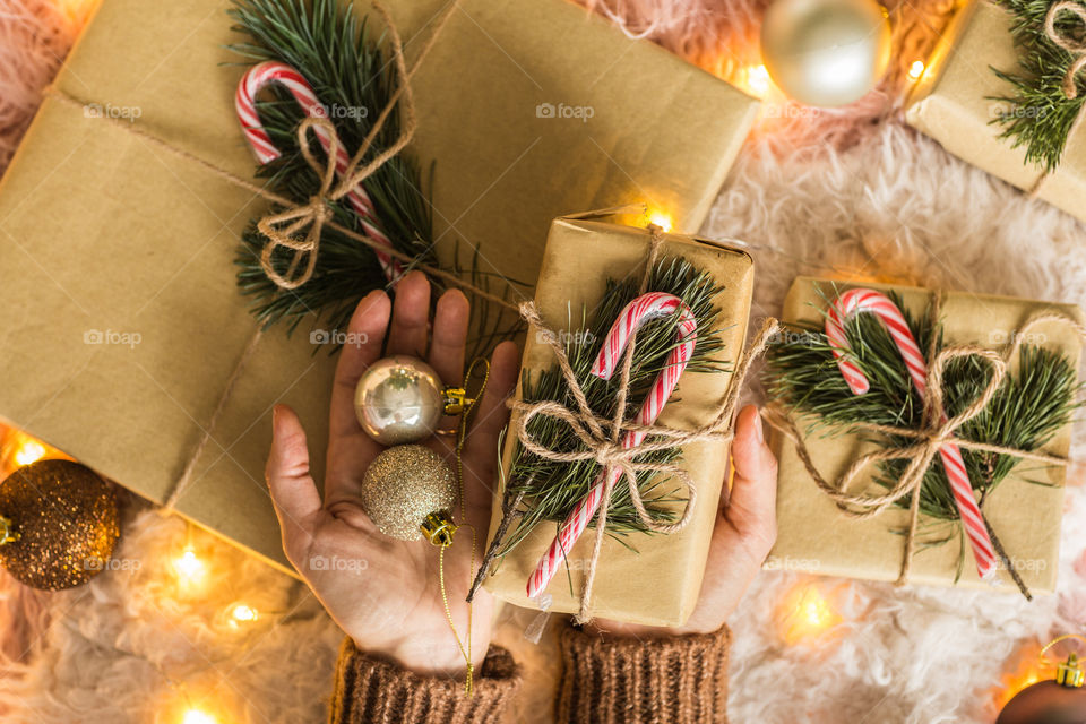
Query: How far is the red and white candy cane @ (644, 416) from where the picture was taken, in inches?
Result: 17.1 inches
Query: How far is the gold glitter bauble @ (406, 490) from where the picture was taken, in inches?
Result: 18.6 inches
Query: How far is the pine sprig @ (904, 407) from where the picture was taken, in inches?
Result: 20.1 inches
Query: How far is the point at (154, 260) from where the picture was taken, in inches?
Result: 21.3 inches
Query: How far is the point at (50, 264) from where the picture was taken, in inches?
Result: 21.2 inches
Query: How far is the point at (28, 550) from where the picture was taken, in inches?
Result: 21.2 inches
